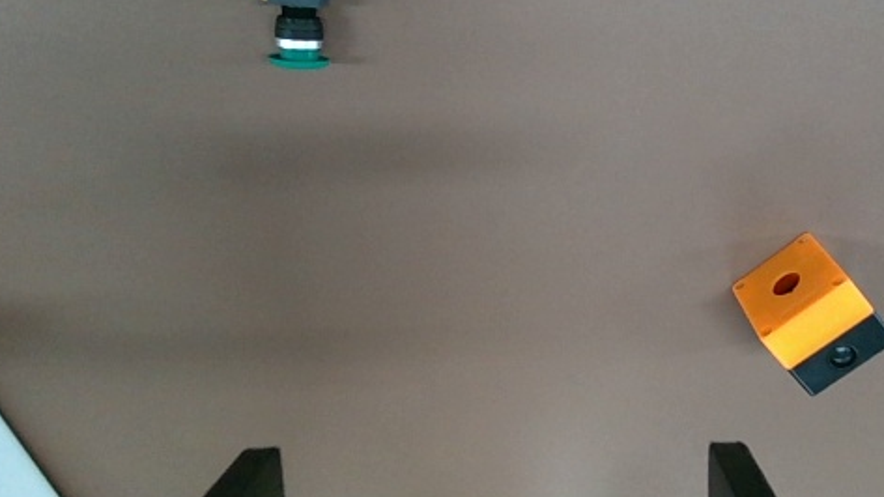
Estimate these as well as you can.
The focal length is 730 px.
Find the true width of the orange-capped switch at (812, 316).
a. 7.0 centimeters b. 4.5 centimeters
a. 7.0 centimeters
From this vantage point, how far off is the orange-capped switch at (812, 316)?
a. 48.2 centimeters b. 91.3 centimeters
a. 48.2 centimeters
